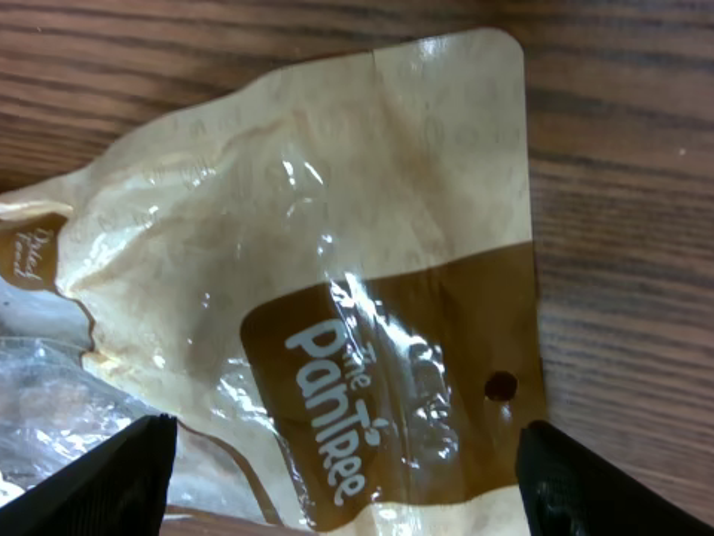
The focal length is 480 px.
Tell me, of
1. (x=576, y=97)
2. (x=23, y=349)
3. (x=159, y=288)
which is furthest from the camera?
(x=23, y=349)

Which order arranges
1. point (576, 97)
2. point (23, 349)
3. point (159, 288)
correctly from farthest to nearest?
1. point (23, 349)
2. point (159, 288)
3. point (576, 97)

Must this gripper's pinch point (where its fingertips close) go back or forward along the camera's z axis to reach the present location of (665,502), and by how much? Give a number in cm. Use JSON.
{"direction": "back", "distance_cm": 3.2}

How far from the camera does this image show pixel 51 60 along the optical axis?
0.371 feet

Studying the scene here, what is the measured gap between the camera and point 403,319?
0.111 m

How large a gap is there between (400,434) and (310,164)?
69mm

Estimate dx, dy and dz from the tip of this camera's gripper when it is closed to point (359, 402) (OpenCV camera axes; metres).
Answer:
(0.002, -0.002, 0.022)

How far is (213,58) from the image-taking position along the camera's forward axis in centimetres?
10.4

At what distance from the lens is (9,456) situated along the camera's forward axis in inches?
5.76

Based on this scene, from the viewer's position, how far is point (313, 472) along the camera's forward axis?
12.2cm

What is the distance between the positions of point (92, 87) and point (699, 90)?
0.421 ft

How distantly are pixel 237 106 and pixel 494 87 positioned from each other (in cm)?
5.5

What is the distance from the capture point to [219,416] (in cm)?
11.9

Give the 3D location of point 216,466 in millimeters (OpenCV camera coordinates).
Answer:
(-37, 52, 125)

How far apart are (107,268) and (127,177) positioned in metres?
0.022

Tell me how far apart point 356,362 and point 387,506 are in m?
0.044

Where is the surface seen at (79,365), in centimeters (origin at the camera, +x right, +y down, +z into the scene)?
(-7.4, 2.6, 12.7)

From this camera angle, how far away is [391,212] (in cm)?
10.5

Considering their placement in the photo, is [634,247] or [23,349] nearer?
[634,247]

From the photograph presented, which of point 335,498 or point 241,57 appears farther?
point 335,498

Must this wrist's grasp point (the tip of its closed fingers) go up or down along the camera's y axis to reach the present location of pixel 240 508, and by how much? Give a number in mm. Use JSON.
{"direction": "down", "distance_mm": 31}

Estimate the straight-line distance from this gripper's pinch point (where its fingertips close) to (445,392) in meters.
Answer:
0.032

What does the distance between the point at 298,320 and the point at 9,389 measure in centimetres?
9.3

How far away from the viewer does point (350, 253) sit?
0.107 m

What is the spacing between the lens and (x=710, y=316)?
105 millimetres

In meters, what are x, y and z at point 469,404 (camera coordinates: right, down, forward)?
(0.028, 0.033, 0.119)
